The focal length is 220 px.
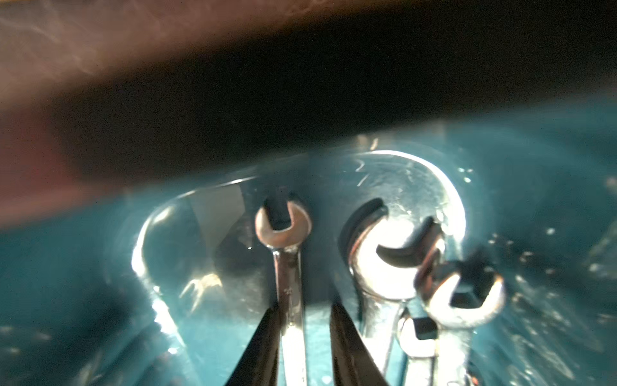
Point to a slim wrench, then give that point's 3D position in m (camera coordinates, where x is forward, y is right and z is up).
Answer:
(283, 239), at (0.078, -0.008, -0.016)

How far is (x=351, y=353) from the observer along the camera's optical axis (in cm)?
6.6

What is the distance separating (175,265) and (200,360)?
0.05 m

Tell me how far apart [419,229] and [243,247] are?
6.6cm

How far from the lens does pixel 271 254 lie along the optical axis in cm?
8.3

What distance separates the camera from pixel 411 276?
79 mm

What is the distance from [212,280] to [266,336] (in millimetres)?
31

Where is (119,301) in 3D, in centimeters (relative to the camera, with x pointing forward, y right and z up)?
(7.9, -6.9, -3.8)

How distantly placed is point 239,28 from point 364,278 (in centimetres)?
8.7

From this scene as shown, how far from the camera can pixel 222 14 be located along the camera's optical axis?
62 mm

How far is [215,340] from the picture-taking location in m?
0.10

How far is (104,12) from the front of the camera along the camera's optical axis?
2.48 inches

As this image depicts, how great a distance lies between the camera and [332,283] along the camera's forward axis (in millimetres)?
87

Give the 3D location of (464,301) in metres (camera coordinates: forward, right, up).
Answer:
(0.077, 0.056, -0.037)

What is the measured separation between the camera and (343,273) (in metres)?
0.09
